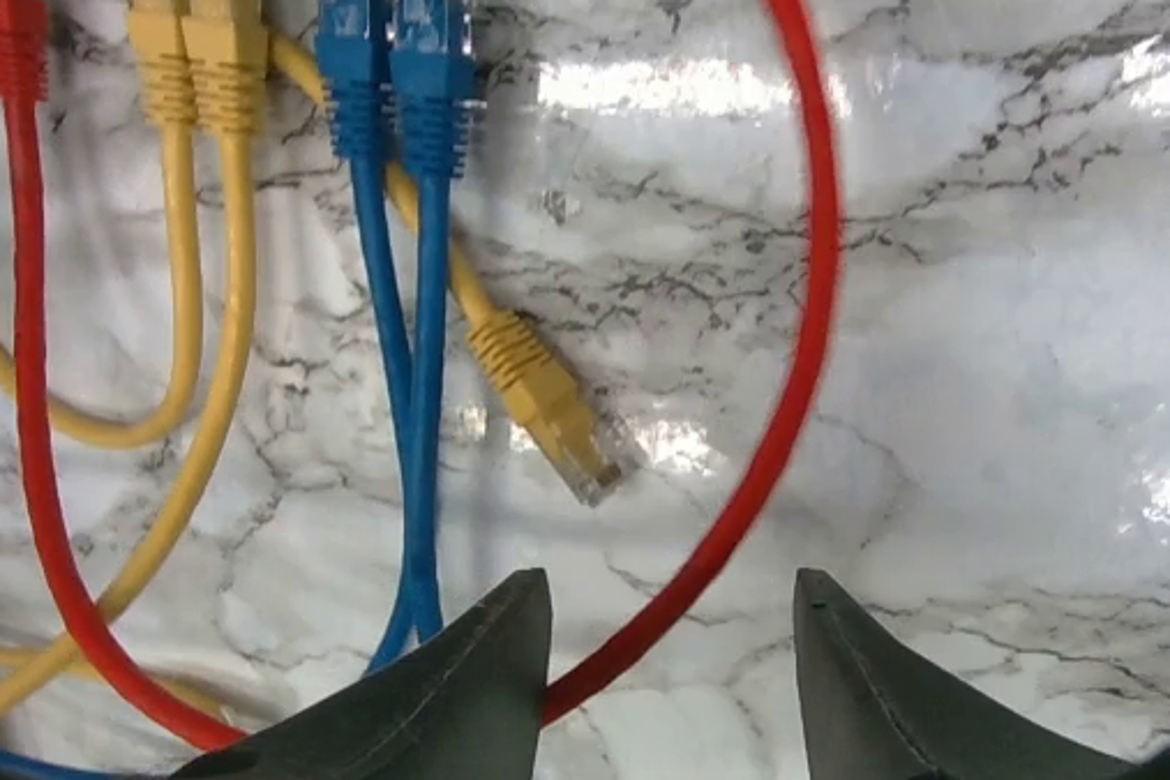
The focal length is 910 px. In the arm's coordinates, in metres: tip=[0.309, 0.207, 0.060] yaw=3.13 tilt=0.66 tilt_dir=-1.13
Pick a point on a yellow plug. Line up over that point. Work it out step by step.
Yellow plug: pixel (543, 398)
Spot straight below the gripper: (712, 544)
Offset right in the image: about -0.037 m
Offset up in the image: about 0.025 m
Image right, in the arm's axes = (cos(yaw), sin(yaw)) = (cos(3.13), sin(3.13)) = (-1.000, 0.012)
Image up, in the arm's axes = (-sin(yaw), cos(yaw)) = (-0.012, -1.000)
Move = offset right * image right + offset up * image up = -0.037 * (-1.000, 0.012) + 0.025 * (-0.012, -1.000) = (0.037, -0.025) m
Target = tip + move = (0.309, 0.207) + (0.037, -0.025) = (0.346, 0.182) m
Length of the move = sqrt(0.037^2 + (-0.025)^2) = 0.045 m
Lined up before moving (within 0.02 m)? 0.045 >= 0.02, so no
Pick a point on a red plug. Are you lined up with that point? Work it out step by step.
Red plug: pixel (10, 12)
Spot straight below the gripper: (712, 544)
Offset right in the image: about -0.152 m
Offset up in the image: about 0.102 m
Image right, in the arm's axes = (cos(yaw), sin(yaw)) = (cos(3.13), sin(3.13)) = (-1.000, 0.012)
Image up, in the arm's axes = (-sin(yaw), cos(yaw)) = (-0.012, -1.000)
Move = offset right * image right + offset up * image up = -0.152 * (-1.000, 0.012) + 0.102 * (-0.012, -1.000) = (0.151, -0.104) m
Target = tip + move = (0.309, 0.207) + (0.151, -0.104) = (0.460, 0.103) m
Length of the move = sqrt(0.151^2 + (-0.104)^2) = 0.183 m
Lined up (within 0.02 m)? 0.183 >= 0.02, so no
